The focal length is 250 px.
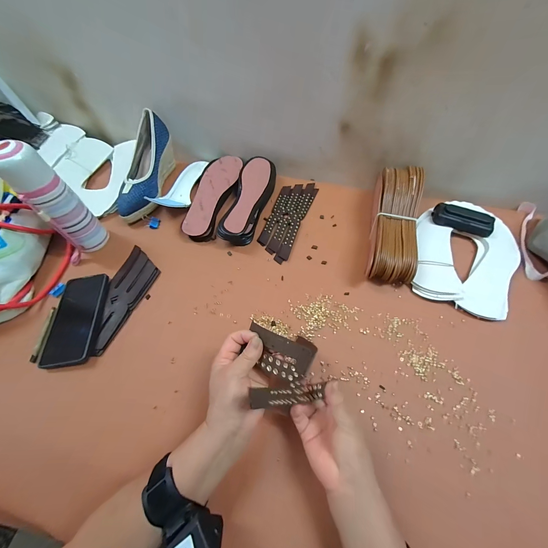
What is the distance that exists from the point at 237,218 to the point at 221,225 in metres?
0.035

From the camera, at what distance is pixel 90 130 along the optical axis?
65.0 cm

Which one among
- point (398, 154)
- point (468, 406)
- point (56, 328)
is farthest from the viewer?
point (398, 154)

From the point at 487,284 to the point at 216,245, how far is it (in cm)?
50.1

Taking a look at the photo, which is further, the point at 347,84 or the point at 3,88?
the point at 3,88

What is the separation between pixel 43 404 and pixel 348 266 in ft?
1.838

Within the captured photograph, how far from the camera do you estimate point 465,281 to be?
0.447 metres

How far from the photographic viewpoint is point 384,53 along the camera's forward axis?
0.394m

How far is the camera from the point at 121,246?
0.515 metres

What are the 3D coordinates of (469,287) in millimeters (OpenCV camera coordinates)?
(339, 24, 439)

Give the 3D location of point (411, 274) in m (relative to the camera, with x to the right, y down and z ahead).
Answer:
(0.236, 0.001, 0.432)

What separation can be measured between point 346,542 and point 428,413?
0.645 feet

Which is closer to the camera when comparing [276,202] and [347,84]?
[347,84]

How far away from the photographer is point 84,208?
1.525 ft

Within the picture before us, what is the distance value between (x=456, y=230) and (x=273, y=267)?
0.374 m

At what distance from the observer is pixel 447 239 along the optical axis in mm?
495

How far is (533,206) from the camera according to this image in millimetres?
532

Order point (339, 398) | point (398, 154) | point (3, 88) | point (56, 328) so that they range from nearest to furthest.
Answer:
1. point (339, 398)
2. point (56, 328)
3. point (398, 154)
4. point (3, 88)

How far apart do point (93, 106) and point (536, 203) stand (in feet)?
3.400

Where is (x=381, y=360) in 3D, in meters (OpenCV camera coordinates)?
(0.170, 0.138, 0.401)

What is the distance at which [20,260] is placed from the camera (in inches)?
17.53

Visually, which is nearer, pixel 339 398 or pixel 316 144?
pixel 339 398

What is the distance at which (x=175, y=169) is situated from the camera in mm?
629
